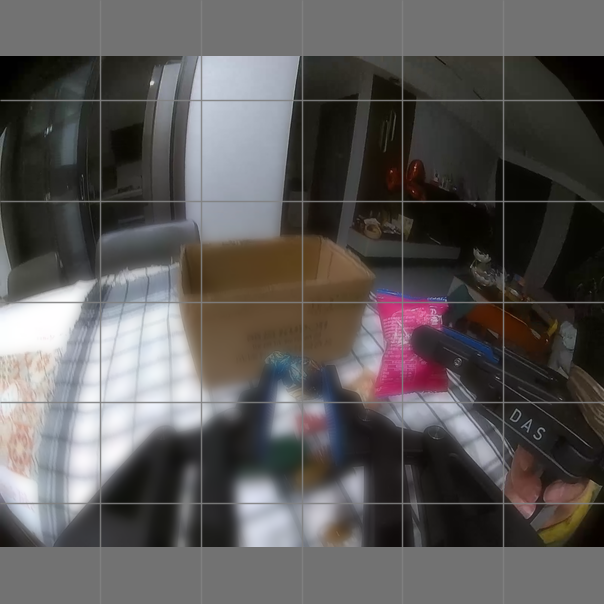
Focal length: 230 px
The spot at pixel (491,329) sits 46.0 cm from the camera.
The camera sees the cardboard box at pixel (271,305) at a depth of 23.9 cm.
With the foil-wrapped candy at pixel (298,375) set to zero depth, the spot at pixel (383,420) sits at -4.3 cm.
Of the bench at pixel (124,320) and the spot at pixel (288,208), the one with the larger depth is the spot at pixel (288,208).
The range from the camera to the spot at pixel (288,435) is 24.4 cm.
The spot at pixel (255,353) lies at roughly 27.4 cm from the camera.
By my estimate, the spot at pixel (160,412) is 24.4 cm from the camera.
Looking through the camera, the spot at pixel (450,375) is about 34.1 cm away.
